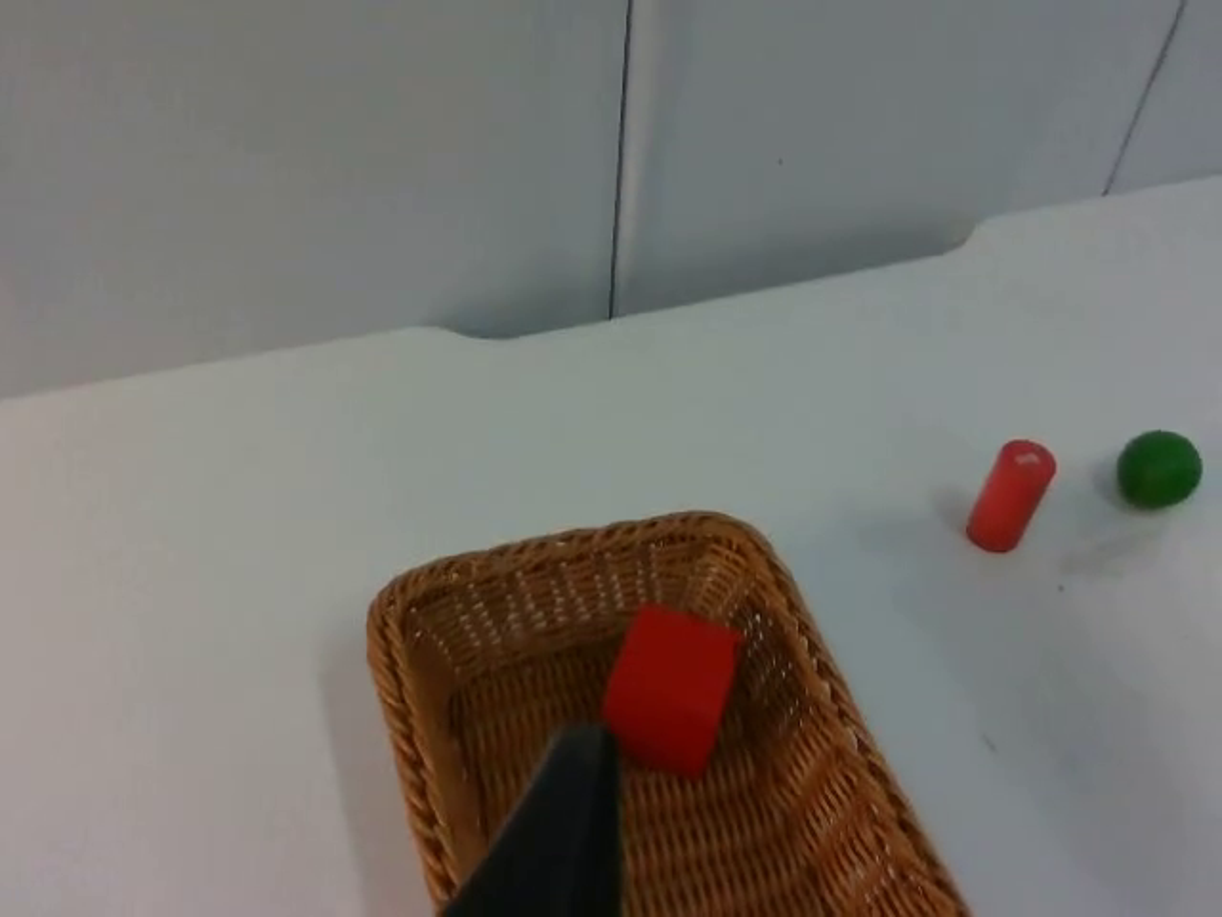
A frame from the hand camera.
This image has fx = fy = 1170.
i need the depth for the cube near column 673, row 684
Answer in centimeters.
Around 48.2 centimeters.
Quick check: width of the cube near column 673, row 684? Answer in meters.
Probably around 0.048 meters.
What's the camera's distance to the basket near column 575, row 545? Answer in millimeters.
534 millimeters, roughly.
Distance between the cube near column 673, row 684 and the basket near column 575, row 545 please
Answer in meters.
My estimate is 0.086 meters.
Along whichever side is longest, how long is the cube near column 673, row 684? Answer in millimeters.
It's 69 millimeters long.
